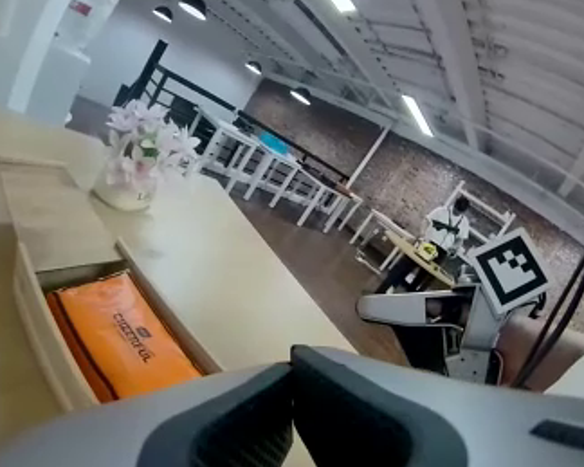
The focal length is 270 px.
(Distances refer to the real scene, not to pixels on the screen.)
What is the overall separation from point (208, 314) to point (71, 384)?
9.94 inches

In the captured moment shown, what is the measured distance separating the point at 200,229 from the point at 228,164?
348.2cm

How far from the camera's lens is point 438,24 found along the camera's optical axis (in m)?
1.925

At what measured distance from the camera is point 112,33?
11.819 ft

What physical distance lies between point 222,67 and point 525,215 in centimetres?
640.2

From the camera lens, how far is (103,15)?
1.072 meters

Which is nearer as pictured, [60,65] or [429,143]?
[60,65]

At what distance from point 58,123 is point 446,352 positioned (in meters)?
1.959

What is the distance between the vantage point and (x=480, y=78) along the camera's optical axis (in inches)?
102.97

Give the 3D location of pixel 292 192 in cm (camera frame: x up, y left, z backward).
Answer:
(67.6, -1.6, -437.6)

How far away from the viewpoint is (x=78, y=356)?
0.552 feet

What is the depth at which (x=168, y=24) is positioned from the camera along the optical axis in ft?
13.335

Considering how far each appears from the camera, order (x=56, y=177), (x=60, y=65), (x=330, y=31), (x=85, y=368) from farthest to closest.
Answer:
(x=330, y=31)
(x=60, y=65)
(x=56, y=177)
(x=85, y=368)

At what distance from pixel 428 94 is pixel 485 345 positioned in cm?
467.4

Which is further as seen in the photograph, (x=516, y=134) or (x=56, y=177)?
(x=516, y=134)

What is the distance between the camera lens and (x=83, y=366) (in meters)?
0.165

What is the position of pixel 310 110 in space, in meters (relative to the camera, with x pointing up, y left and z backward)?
(2.438, -0.381, -5.086)

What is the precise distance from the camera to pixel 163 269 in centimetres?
42.5

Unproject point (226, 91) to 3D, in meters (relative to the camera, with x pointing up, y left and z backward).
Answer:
(2.944, 1.361, -5.112)

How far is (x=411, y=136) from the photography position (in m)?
4.767

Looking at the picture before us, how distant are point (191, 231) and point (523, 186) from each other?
558.2 centimetres

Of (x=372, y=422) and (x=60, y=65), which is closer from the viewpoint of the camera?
(x=372, y=422)

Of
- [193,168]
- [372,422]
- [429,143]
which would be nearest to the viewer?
[372,422]
